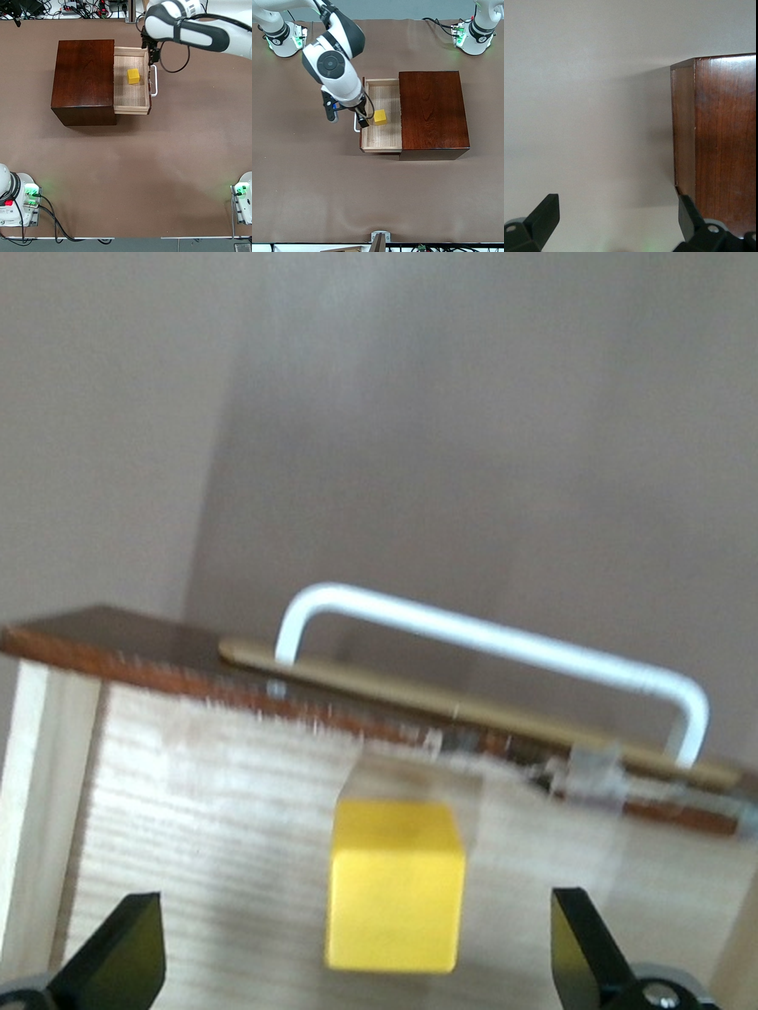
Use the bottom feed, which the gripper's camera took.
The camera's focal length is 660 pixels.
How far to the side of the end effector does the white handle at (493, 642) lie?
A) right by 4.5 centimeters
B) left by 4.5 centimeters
A)

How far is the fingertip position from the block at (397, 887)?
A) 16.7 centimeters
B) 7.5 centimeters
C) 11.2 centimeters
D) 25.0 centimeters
B)

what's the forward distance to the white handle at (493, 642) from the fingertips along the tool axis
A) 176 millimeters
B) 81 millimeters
B)

